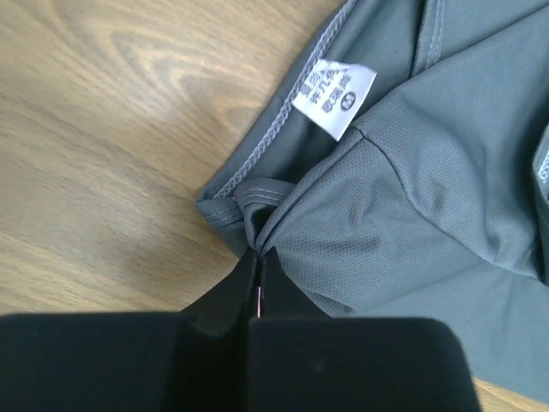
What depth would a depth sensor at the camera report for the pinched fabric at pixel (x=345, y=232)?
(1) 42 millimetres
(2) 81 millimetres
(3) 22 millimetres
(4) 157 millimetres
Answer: 4
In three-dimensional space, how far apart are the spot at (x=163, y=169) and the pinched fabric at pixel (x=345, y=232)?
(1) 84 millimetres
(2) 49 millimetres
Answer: 1
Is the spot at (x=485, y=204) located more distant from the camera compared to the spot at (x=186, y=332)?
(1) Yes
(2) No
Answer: 1
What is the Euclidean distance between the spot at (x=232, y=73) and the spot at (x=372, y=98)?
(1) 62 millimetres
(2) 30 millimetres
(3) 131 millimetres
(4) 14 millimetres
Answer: 1
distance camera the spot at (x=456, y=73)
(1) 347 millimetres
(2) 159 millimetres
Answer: 2
